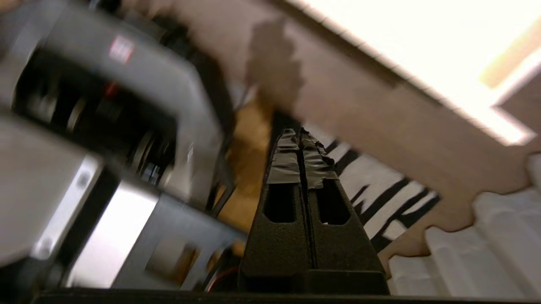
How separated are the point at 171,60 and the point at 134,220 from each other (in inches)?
10.69

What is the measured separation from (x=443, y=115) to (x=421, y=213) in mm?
328

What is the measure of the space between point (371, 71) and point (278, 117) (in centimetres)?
26.1

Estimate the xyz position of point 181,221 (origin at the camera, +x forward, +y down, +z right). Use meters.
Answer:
(0.352, 0.090, -0.118)

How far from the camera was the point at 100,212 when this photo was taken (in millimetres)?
332

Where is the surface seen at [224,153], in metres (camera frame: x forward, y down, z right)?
(0.564, 0.003, -0.098)

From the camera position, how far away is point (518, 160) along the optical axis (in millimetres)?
767

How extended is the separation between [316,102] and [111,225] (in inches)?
21.45

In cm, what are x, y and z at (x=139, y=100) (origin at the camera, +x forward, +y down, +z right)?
(49.8, -9.5, -24.4)

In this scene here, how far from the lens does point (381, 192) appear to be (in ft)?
2.74

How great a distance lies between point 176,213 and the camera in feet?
1.14

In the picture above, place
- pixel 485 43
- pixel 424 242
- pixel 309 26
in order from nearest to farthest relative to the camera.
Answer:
pixel 485 43, pixel 309 26, pixel 424 242

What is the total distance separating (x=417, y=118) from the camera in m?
0.72

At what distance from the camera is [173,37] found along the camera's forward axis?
0.54 m

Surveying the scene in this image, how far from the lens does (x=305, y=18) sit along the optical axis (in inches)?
24.93

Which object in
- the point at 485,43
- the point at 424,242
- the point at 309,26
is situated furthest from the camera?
the point at 424,242

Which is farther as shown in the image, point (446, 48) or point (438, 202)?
point (438, 202)

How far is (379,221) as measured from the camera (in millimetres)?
884

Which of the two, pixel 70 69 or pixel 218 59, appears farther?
pixel 218 59

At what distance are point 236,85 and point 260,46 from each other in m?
0.12

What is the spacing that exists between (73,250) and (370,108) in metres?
0.68

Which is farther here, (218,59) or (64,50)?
(218,59)

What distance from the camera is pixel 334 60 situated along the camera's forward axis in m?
0.67
